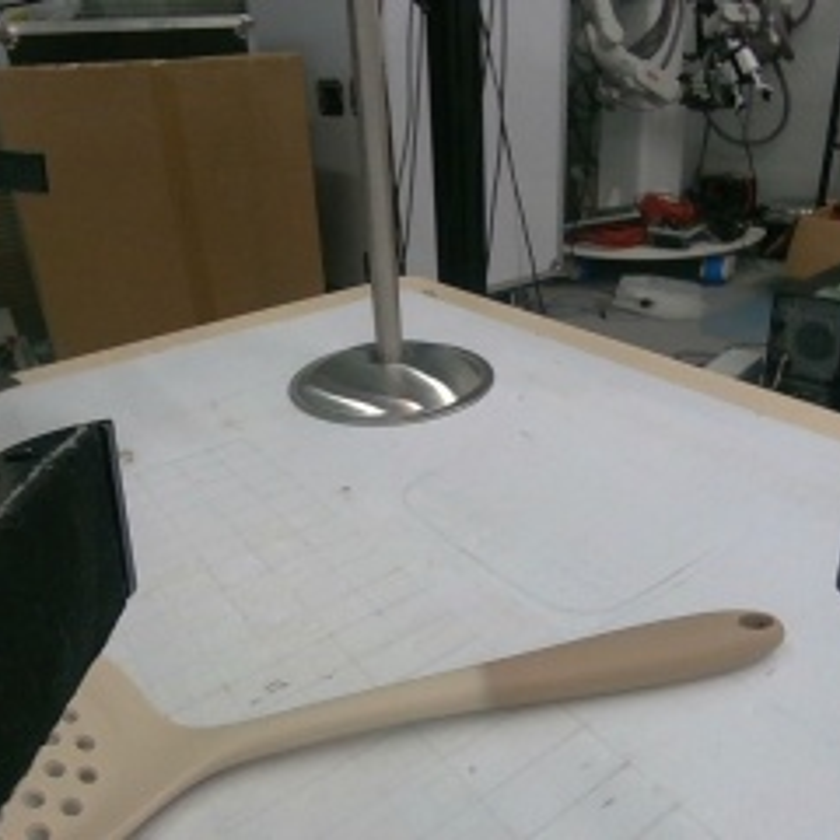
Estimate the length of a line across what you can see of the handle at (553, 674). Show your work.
Real size: about 21.0 cm
Edges: (217, 742), (783, 629)
Size in the image = sqrt((783 - 217)^2 + (742 - 629)^2) = 577 px
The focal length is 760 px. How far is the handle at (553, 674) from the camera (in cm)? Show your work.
Depth = focal length * real size / size in the image = 760 * 21.0 / 577 = 27.7 cm
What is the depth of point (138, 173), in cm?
184.9
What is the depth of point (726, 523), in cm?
36.7
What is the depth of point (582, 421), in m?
0.476
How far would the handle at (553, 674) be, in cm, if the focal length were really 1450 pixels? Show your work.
Depth = focal length * real size / size in the image = 1450 * 21.0 / 577 = 52.8 cm
